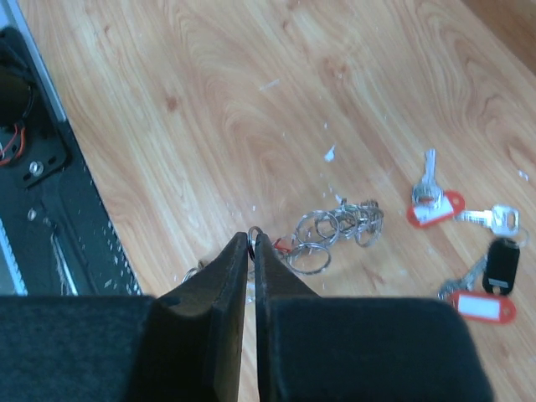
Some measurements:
Input: From the image, estimate how long the black-tagged key really is.
A: 6.4 cm
B: 10.2 cm
C: 2.5 cm
D: 4.0 cm
Output: D
Input: the depth at the black-tagged key?
A: 26.0 cm
B: 12.5 cm
C: 6.1 cm
D: 2.9 cm
Output: A
